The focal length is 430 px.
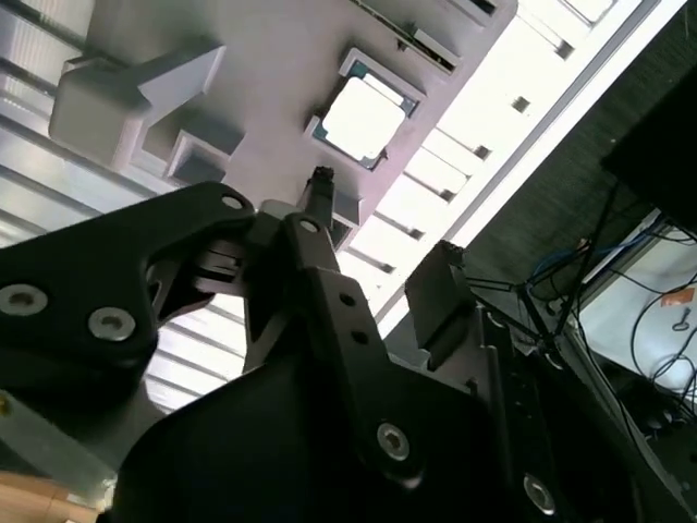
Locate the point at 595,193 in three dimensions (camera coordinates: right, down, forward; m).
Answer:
(0.717, -0.191, 1.236)

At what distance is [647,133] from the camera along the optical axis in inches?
42.81

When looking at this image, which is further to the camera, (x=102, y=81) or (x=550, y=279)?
(x=550, y=279)

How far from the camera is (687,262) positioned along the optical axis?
1185 mm

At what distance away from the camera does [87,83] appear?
150mm

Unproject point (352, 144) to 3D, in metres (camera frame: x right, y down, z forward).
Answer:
(0.004, -0.076, 0.286)

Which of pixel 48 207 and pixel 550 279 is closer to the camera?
pixel 48 207

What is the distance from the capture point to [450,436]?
0.249 feet

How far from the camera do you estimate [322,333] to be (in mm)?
79

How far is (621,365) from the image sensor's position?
1.435 m

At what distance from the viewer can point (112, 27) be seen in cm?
26.3

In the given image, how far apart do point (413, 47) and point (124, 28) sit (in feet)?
0.581

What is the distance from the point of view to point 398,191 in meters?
0.327

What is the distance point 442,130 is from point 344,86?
7.8cm

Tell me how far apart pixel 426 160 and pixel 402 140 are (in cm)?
2.7

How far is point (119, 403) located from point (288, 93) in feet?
0.832

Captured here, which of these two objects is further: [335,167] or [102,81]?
[335,167]

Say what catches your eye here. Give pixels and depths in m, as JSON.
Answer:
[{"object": "cpu", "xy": [362, 114], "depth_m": 0.274}]
